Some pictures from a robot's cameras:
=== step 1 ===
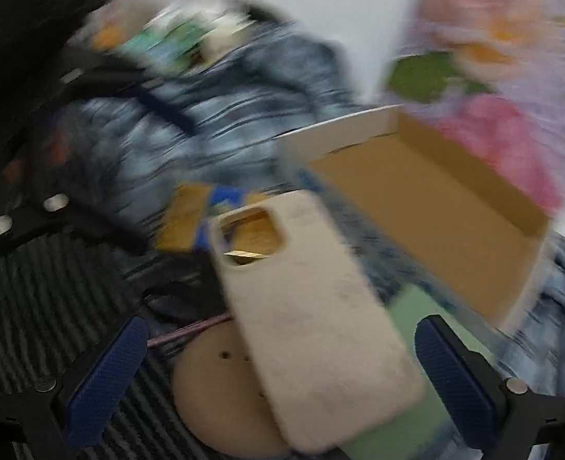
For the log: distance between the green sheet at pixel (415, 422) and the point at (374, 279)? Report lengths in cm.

12.0 cm

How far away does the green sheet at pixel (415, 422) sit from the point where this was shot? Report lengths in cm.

12.8 cm

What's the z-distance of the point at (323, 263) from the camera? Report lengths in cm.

17.7 cm

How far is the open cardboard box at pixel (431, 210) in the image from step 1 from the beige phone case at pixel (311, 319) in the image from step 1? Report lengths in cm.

19.4 cm

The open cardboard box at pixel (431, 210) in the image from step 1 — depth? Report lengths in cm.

28.7 cm

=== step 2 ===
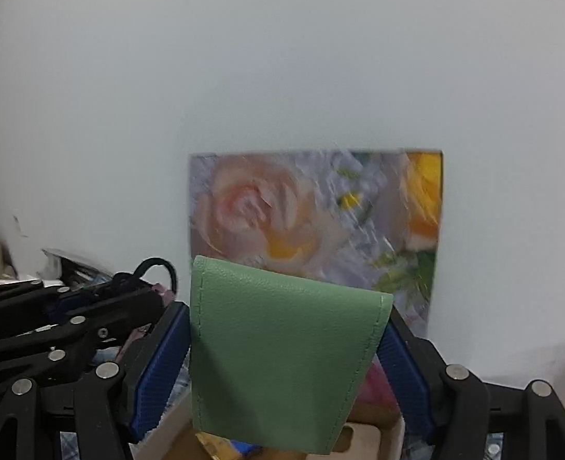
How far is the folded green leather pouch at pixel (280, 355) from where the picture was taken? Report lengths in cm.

10.6 cm

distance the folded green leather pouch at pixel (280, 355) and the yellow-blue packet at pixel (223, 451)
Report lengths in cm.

26.2 cm

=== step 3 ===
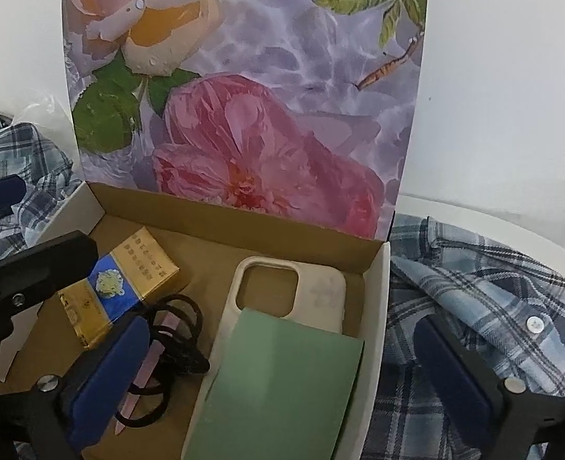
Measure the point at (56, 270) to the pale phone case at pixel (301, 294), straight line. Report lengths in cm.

13.6 cm

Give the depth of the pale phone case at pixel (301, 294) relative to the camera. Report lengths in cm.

18.9 cm

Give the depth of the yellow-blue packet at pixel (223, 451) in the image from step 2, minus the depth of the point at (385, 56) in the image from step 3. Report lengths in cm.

13.1 cm

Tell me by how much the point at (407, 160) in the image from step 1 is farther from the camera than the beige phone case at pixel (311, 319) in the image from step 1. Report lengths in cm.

17.9 cm

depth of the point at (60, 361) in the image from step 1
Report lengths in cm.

14.4 cm

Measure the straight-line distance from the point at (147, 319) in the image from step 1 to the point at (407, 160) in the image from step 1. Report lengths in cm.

30.4 cm

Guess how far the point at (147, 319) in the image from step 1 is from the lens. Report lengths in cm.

19.1 cm

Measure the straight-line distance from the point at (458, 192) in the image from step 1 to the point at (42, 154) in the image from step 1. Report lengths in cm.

35.7 cm

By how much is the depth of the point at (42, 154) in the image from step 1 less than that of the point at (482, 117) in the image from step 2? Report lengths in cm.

13.2 cm

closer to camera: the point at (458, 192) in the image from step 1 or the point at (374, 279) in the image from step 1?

the point at (374, 279) in the image from step 1

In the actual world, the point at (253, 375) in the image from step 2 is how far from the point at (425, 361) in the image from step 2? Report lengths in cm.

6.1 cm

